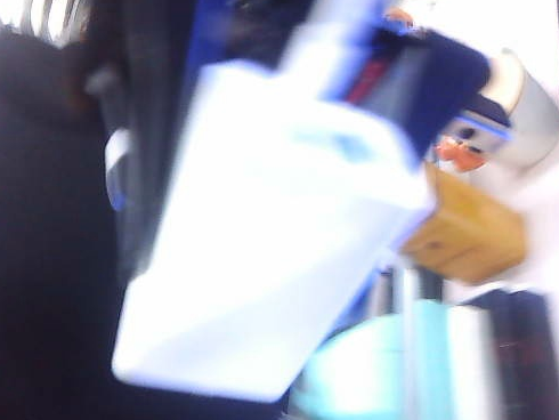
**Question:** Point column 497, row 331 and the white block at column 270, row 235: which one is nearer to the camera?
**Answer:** white block at column 270, row 235

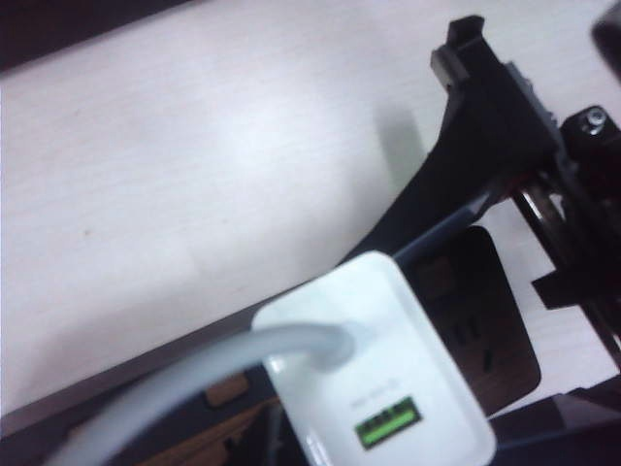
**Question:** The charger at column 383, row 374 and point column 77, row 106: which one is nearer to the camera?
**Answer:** charger at column 383, row 374

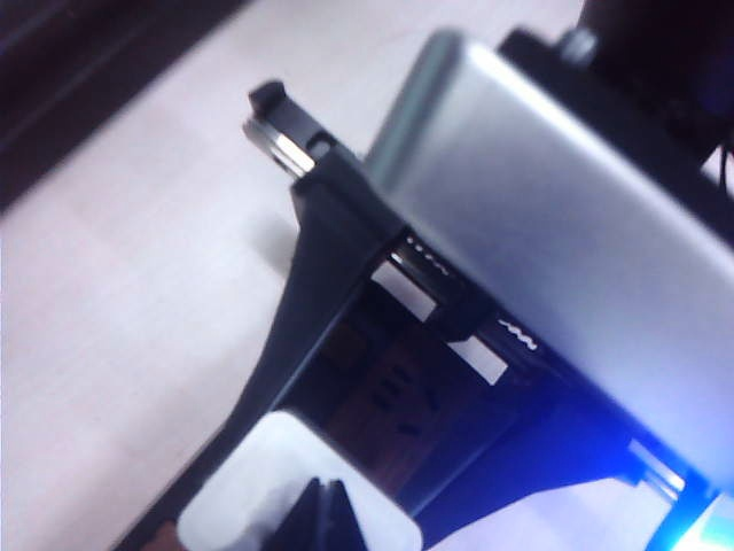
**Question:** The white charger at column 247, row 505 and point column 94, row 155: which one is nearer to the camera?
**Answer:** white charger at column 247, row 505

